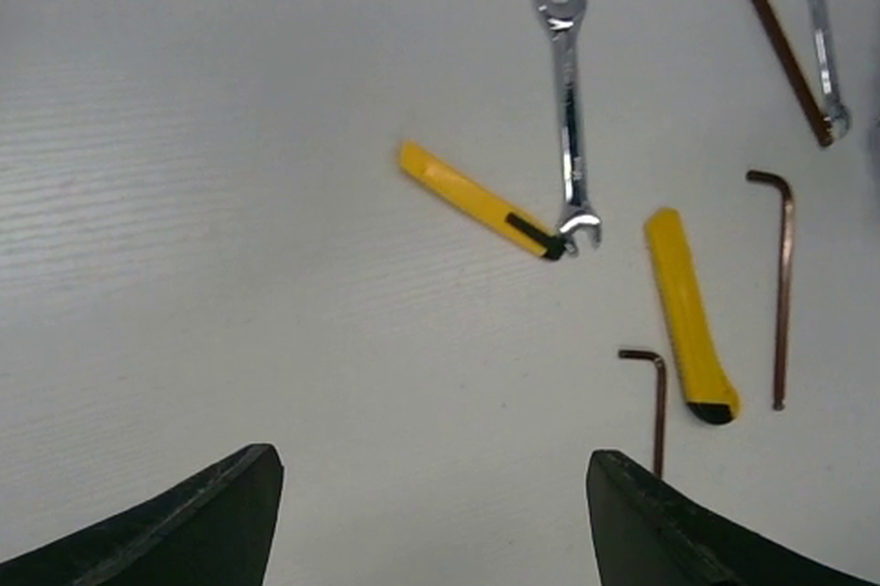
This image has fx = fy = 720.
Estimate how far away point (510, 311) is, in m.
0.38
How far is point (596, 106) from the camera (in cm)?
39.0
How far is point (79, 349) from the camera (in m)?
0.31
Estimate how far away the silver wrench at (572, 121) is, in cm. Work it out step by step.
True size ~ 12.0 cm
Edges: (560, 3), (584, 228)
Size in pixels = sqrt((584 - 560)**2 + (228 - 3)**2) = 226 px
Distance from the camera = focal length * true size / size in pixels = 720 * 12.0 / 226 = 38.2 cm
